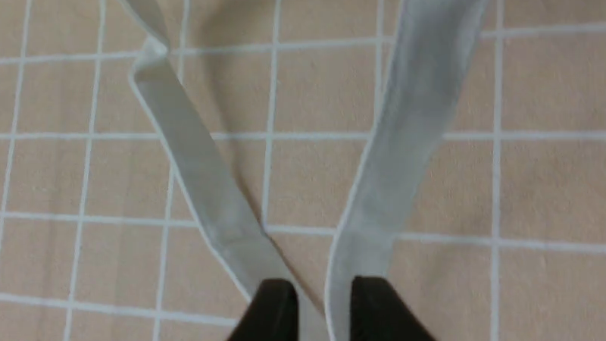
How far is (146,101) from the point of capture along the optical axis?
12.06 inches

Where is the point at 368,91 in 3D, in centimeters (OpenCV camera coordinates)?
(2.7, -3.3, 28.6)

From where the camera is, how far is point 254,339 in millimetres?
95

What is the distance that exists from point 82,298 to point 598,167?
8.70 inches

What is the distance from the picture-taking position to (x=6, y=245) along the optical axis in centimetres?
32.3

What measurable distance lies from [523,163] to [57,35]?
0.719ft

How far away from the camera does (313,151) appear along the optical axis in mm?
293

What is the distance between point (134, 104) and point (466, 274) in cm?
16.3

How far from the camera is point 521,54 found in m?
0.27

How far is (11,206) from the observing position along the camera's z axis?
0.33 meters

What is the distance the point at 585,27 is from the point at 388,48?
0.245 ft

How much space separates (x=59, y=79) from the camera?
32.3 cm

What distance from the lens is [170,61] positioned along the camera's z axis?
0.31 meters

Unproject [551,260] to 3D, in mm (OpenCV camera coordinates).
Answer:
(91, 33, 256)

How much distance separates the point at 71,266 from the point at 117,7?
0.401 feet

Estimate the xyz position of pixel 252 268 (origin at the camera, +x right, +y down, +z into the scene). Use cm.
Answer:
(-2.1, 4.1, 28.8)

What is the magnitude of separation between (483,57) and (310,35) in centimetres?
7.5

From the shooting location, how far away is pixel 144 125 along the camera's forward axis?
0.31 metres
